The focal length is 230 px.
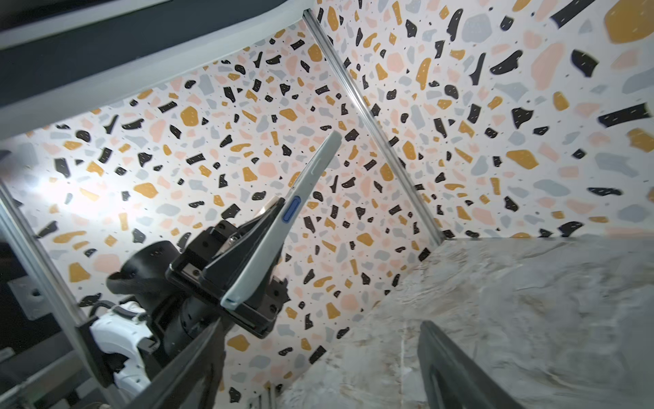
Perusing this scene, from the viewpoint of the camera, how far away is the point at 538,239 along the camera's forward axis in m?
0.546

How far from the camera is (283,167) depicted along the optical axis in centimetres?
78.9

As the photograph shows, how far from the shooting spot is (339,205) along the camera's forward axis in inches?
32.08

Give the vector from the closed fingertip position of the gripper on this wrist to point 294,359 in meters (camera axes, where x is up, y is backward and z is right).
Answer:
(-0.395, -0.603, -0.085)

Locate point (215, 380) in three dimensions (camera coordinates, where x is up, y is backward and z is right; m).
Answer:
(-0.063, -0.087, -0.040)

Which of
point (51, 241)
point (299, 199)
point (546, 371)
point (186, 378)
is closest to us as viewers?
point (186, 378)

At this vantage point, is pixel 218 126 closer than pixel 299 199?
No

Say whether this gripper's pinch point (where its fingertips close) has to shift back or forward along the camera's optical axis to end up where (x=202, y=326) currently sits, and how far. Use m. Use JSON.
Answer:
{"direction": "forward", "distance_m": 0.113}

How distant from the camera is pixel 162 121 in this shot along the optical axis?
0.718m

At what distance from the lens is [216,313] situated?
0.202 meters

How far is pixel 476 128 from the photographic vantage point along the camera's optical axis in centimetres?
57.6

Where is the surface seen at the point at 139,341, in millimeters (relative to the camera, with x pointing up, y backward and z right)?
(-153, -271, -217)

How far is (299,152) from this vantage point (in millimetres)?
810

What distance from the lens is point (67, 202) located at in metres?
0.616

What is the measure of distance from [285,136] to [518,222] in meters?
0.726

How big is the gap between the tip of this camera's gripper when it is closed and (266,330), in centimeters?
12.5

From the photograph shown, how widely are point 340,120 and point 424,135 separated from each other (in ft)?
0.998

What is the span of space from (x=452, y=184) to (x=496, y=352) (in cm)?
46.3

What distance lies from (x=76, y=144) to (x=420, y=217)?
1.114 m

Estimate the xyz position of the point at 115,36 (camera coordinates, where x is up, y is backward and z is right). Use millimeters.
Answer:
(1206, -1785, -1608)

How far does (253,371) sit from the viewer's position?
2.195ft

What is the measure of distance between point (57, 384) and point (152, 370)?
677 mm

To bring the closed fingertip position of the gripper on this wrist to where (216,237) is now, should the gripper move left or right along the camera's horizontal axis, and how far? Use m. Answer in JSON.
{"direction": "left", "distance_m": 0.101}

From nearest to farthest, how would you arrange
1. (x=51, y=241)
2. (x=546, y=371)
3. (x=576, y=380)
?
(x=576, y=380)
(x=546, y=371)
(x=51, y=241)

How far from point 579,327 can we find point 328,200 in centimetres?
61.9

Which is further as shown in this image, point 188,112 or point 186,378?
point 188,112

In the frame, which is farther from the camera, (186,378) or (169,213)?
(169,213)
